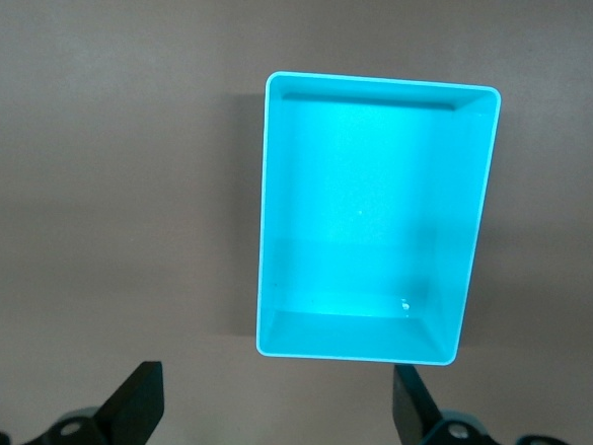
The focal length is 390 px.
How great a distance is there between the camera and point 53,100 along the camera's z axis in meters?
0.496

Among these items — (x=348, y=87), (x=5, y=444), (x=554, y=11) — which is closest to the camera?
(x=5, y=444)

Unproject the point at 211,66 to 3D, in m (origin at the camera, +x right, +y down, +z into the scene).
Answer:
(-0.103, -0.190, 0.481)

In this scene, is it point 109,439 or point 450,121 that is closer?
point 109,439

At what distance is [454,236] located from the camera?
0.460 metres

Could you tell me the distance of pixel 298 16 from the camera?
0.466 m

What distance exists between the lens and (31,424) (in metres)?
0.599

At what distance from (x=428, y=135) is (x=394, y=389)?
0.408m

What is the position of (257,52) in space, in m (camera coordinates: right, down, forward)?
(-0.046, -0.205, 0.476)

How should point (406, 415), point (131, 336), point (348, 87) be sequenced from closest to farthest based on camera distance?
point (406, 415)
point (348, 87)
point (131, 336)

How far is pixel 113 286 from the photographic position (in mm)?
546

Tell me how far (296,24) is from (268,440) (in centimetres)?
58.4

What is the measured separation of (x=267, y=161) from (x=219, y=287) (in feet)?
0.721

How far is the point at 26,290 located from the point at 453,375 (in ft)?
2.028

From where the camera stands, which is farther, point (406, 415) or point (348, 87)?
point (348, 87)

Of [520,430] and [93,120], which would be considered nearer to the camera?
[93,120]

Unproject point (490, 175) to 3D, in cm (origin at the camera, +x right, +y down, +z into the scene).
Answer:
(25.0, -6.0, 49.7)

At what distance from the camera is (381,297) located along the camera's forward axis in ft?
1.771

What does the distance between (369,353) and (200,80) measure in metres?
0.388

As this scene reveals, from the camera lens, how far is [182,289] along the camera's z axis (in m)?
0.543

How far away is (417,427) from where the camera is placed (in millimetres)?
114

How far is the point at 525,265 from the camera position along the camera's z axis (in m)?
0.520

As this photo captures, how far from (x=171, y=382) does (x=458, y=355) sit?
419 mm
